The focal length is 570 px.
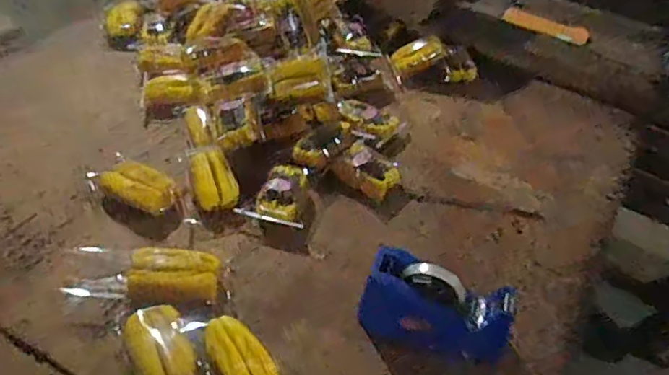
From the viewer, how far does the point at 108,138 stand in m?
1.024

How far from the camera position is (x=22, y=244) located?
849mm

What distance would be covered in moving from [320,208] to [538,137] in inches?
17.99

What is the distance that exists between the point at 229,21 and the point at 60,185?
1.610 feet

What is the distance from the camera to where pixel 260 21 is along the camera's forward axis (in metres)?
1.185

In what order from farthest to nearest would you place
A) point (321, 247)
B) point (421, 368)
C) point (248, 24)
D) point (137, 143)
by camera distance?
point (248, 24) → point (137, 143) → point (321, 247) → point (421, 368)

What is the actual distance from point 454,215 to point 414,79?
14.96 inches

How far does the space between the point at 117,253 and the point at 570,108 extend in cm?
87.4

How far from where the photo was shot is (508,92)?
3.857 ft

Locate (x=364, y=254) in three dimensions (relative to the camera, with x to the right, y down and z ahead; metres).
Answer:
(0.046, 0.104, 0.877)

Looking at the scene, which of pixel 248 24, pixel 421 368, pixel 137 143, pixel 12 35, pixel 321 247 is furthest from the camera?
pixel 12 35

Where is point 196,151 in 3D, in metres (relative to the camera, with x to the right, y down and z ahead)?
(-0.228, -0.059, 0.945)

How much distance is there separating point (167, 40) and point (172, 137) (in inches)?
11.68

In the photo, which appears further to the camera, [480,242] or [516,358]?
[480,242]

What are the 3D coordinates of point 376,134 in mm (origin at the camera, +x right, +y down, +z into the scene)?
(75, -96, 1033)

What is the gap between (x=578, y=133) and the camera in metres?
1.076

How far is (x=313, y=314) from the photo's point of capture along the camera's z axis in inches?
31.28

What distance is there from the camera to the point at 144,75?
1.135 m

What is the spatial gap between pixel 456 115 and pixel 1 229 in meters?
0.826

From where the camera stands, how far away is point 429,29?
4.148 feet

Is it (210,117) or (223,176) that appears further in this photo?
(210,117)

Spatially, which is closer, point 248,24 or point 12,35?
point 248,24

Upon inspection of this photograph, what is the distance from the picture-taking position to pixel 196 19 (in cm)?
120.1
